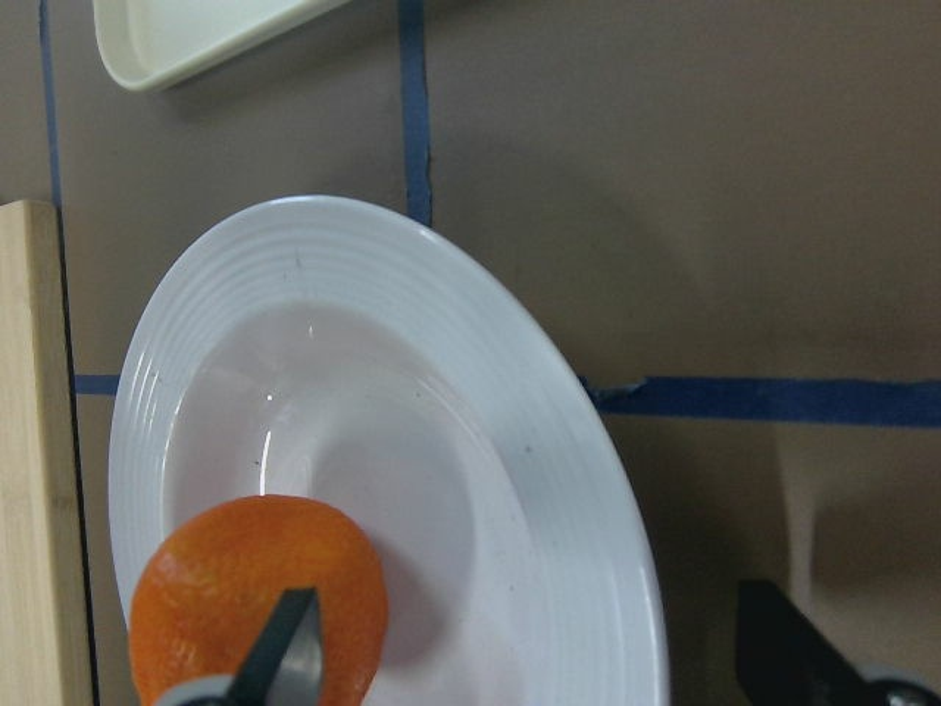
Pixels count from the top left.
Q: Moving forward 0.09 metres along where it's aimed, does the hand stay short of the bamboo cutting board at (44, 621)?
1: No
2: Yes
A: 2: Yes
Q: How far are the gripper fingertips from the plate at (325, 353)?
1: 0.060 metres
2: 0.097 metres
A: 2: 0.097 metres
Q: What planar move lines the claw up with the bamboo cutting board, no forward motion?
1: left by 0.246 metres; down by 0.112 metres
2: right by 0.246 metres; up by 0.112 metres
3: right by 0.246 metres; down by 0.112 metres
4: left by 0.246 metres; up by 0.112 metres
A: 1: left by 0.246 metres; down by 0.112 metres
Q: How far ahead of your fingertips is the orange, counting only the way the gripper faces?
1: 0.021 metres
2: 0.031 metres
A: 1: 0.021 metres
Q: Align with the orange: left or right?
1: left
2: right
A: 1: left
